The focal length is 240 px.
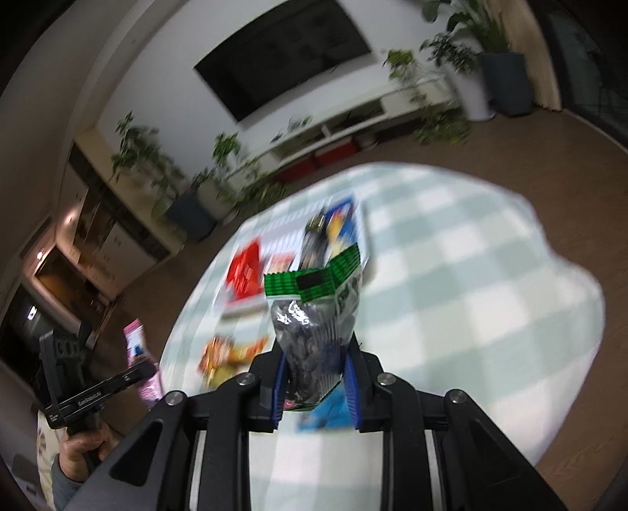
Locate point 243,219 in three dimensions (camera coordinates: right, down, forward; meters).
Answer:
(-0.666, -0.489, 2.147)

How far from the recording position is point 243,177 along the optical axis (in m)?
2.02

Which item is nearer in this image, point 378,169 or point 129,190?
point 378,169

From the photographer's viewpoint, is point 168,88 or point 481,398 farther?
point 168,88

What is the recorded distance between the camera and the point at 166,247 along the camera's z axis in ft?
9.19

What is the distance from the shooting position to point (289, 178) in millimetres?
2078

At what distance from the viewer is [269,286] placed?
3.44 inches

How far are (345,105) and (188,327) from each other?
6.444ft

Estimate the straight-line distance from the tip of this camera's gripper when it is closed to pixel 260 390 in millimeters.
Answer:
61

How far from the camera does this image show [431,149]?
1342 mm

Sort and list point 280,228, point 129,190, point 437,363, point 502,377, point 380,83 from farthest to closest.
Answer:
point 129,190 → point 380,83 → point 280,228 → point 437,363 → point 502,377

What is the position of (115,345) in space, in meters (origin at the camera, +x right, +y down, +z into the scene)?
(-2.713, 1.000, 2.315)

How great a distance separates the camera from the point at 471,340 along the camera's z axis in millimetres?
186

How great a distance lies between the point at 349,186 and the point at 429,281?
0.32 m

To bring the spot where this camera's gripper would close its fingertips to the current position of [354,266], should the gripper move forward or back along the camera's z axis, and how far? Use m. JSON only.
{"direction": "back", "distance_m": 0.035}

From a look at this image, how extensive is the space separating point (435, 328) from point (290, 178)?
209.8 centimetres

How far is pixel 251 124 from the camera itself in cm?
190.1

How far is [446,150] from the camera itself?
1.26m

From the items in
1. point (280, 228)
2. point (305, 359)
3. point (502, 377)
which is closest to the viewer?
point (305, 359)

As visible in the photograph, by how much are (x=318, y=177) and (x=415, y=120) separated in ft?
3.27

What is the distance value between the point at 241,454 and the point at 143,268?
13.692ft

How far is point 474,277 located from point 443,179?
0.718ft

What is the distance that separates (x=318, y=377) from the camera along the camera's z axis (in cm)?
9.5

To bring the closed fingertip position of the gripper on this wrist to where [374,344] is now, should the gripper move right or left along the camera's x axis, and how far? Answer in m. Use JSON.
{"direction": "right", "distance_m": 0.062}

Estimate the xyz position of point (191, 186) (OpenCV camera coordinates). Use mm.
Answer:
(-1257, -868, 2111)

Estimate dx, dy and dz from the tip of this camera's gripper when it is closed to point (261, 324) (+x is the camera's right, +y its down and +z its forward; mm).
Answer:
(-83, 44, 227)

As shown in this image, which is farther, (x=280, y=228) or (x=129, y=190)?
(x=129, y=190)
